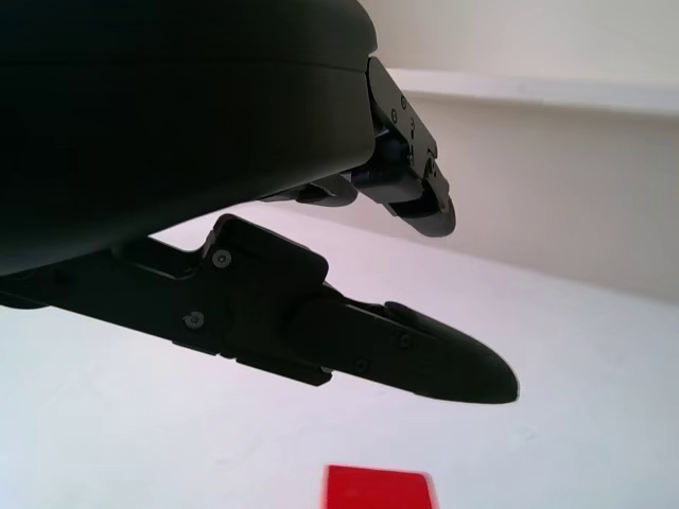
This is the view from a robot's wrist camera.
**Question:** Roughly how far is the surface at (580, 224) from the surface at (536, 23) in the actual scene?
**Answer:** 243 millimetres.

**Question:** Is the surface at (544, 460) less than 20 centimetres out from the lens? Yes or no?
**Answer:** No.

